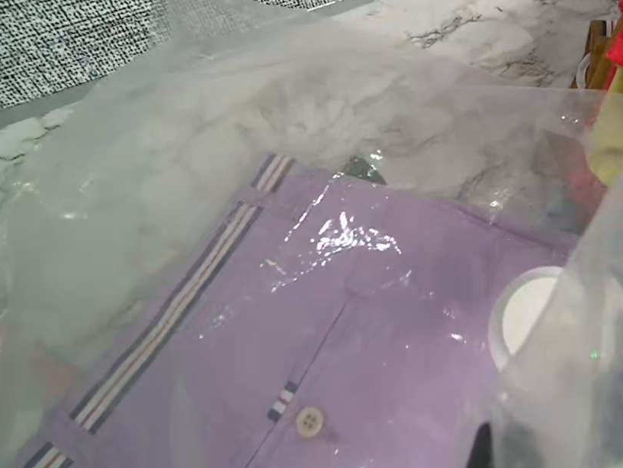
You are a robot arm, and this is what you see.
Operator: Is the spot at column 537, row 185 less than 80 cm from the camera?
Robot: Yes
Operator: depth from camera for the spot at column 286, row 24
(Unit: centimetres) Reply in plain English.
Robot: 49.5 cm or so.
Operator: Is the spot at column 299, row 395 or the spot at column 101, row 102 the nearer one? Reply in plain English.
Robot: The spot at column 299, row 395 is in front.
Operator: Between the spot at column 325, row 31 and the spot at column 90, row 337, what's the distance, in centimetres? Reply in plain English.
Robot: I'd say 28.4 cm.
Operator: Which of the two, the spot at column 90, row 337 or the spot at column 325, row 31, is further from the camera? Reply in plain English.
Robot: That would be the spot at column 325, row 31.
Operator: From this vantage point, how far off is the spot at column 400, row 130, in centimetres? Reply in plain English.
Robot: 42.0 cm from the camera.
